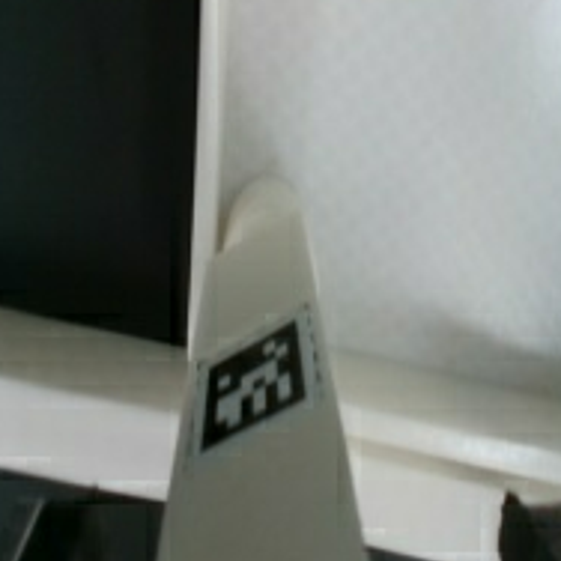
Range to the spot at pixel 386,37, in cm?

The depth is 16.6 cm.

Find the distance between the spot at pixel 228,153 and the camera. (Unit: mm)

172 mm, roughly.

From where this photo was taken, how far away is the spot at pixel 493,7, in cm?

Around 16.5 cm.

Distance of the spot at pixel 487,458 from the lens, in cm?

It's roughly 17.0 cm from the lens.

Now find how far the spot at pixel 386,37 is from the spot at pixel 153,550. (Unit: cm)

Just about 15.3 cm.

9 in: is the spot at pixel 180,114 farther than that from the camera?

no

